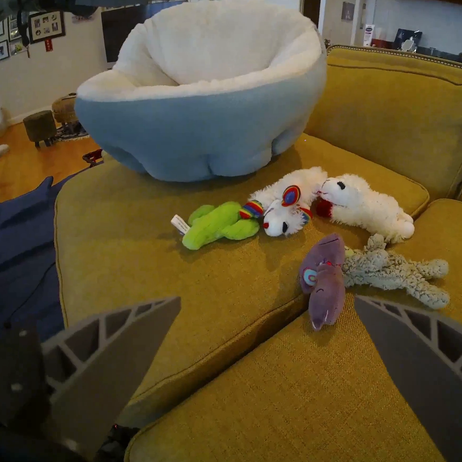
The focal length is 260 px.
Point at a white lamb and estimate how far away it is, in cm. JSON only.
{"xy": [351, 202], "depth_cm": 38.7}
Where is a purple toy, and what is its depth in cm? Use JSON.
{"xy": [320, 273], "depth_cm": 28.5}
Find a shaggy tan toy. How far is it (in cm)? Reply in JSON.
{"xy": [384, 270], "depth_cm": 29.4}
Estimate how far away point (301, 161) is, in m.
0.558
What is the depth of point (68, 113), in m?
2.563
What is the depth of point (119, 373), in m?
0.067
